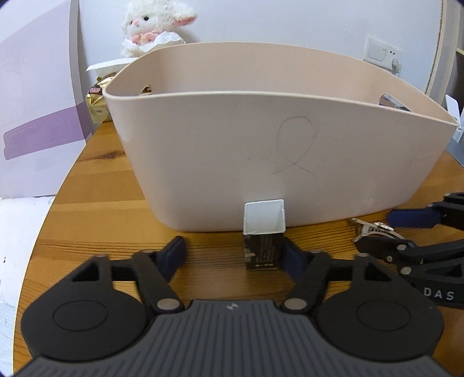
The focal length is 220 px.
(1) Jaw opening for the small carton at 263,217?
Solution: 0.021 m
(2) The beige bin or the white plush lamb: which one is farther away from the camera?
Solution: the white plush lamb
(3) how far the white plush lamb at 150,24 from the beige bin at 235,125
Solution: 0.382 m
